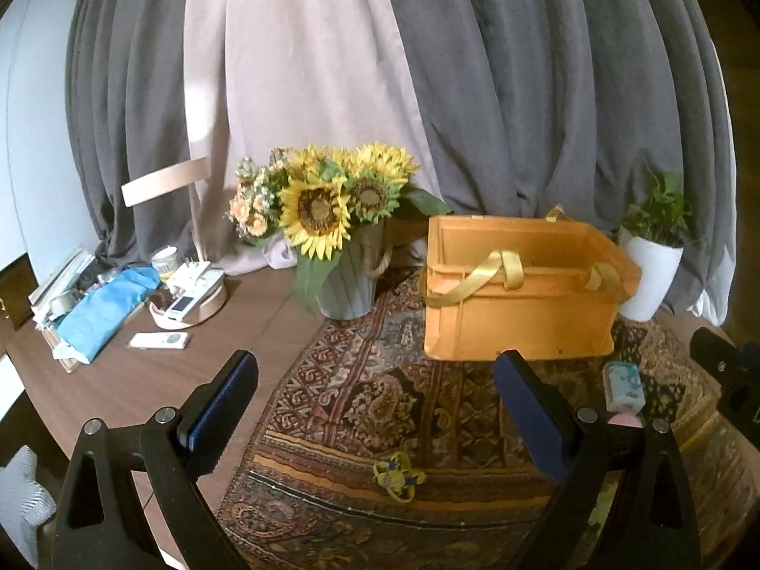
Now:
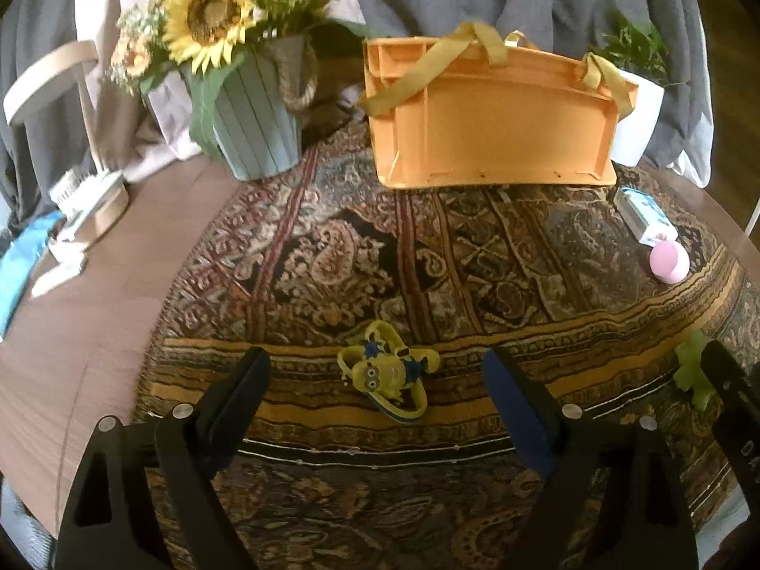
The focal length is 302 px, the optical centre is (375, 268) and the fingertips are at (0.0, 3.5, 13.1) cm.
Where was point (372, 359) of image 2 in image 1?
[391, 471]
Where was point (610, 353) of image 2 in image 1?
[537, 492]
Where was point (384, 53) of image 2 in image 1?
[436, 274]
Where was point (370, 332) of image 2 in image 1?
[393, 457]
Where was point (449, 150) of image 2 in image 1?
[474, 337]
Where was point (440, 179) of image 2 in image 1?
[465, 356]
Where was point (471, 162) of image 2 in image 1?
[491, 344]
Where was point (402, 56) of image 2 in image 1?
[448, 276]
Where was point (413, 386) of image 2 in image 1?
[409, 487]
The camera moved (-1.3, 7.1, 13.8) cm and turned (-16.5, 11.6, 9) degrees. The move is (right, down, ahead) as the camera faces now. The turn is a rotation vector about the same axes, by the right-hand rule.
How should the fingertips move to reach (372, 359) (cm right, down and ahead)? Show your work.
Same point in image 1: (391, 471)
Lens distortion: too large to triangulate
Depth by eye ~ 13.1 cm
Right of the camera ~ -0.1 cm
Down from the camera ~ 4.1 cm
From the fingertips = (right, down, depth) - fingertips = (-0.1, 4.1, 13.1) - (0.0, 3.5, 13.1) = (-0.1, 0.6, 0.0) cm
Would the fingertips close on that exact spot? yes
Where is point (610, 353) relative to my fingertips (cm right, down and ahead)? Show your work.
Same point in image 1: (537, 492)
Lens distortion: too large to triangulate
Depth by eye ~ 14.2 cm
Right of the camera ~ 14.9 cm
Down from the camera ~ 5.4 cm
From the fingertips = (right, down, depth) - fingertips = (14.9, 5.4, 14.2) - (0.0, 3.5, 13.1) = (14.9, 1.9, 1.1) cm
Would the fingertips close on that exact spot? no
